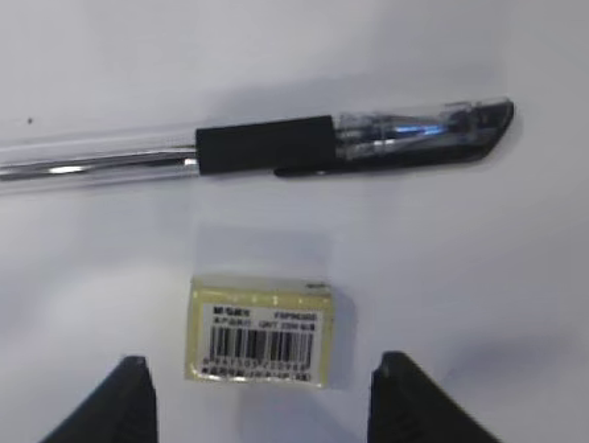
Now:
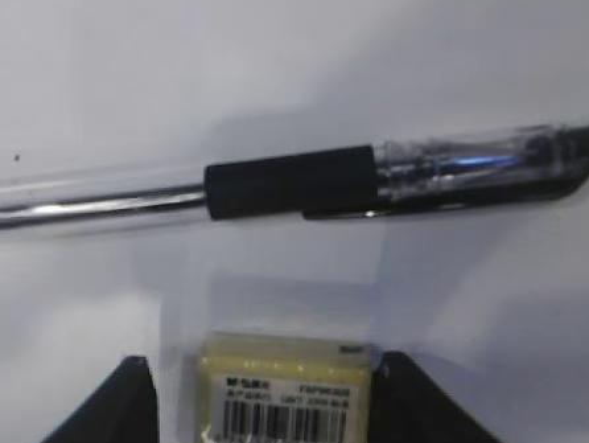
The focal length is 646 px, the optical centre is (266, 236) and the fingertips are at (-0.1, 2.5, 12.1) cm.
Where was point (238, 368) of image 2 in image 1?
[223, 299]
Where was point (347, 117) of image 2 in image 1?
[311, 93]
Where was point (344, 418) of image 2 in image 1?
[311, 339]
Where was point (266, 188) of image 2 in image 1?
[248, 146]
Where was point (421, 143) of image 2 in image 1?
[369, 114]
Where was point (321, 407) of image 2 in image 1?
[292, 331]
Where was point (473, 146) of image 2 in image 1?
[410, 117]
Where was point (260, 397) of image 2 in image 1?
[242, 323]
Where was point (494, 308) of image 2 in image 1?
[426, 252]
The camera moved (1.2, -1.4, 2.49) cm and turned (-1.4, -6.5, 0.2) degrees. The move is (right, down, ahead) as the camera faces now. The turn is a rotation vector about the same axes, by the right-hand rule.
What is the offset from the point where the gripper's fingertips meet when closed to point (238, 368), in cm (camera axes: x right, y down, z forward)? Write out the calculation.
In image 1: (223, 299)
Lens distortion: small
Without the rotation = (223, 299) rotated by (1.4, 6.5, -0.2) degrees = (297, 283)
Parallax in y = 283 - 368 = -85 px
Pixels from centre = 283 - 236 = 47 px
Depth = (focal length · move down - pixels from centre · move ahead) / parallax = (646 · (-1.4) - 47 · 2.49) / (-85) = (-904.4 - 117.03) / (-85) = -1021.43 / (-85) = 12.0 cm
Right of the camera = (x - centre x) · depth / focal length = (238 - 266) · 12.0 / 646 = -0.5 cm
Down from the camera = (y - centre y) · depth / focal length = (368 - 236) · 12.0 / 646 = 2.5 cm
From the fingertips = (right, down, depth) - fingertips = (-0.5, 2.5, 12.0) - (-0.1, 2.5, 12.1) = (-0.4, 0.0, -0.1) cm
Between the fingers? yes
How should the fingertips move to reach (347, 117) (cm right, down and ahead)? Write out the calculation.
In image 1: (311, 93)
Lens distortion: small
Without the rotation = (311, 93) rotated by (1.4, 6.5, -0.2) degrees = (385, 74)
Parallax in y = 74 - 117 = -43 px
Pixels from centre = 74 - 236 = -162 px
Depth = (focal length · move down - pixels from centre · move ahead) / parallax = (646 · (-1.4) - (-162) · 2.49) / (-43) = (-904.4 - (-403.38)) / (-43) = -501.02 / (-43) = 11.7 cm
Right of the camera = (x - centre x) · depth / focal length = (347 - 266) · 11.7 / 646 = 1.5 cm
Down from the camera = (y - centre y) · depth / focal length = (117 - 236) · 11.7 / 646 = -2.2 cm
From the fingertips = (right, down, depth) - fingertips = (1.5, -2.2, 11.7) - (-0.1, 2.5, 12.1) = (1.6, -4.7, -0.4) cm
Between the fingers? no
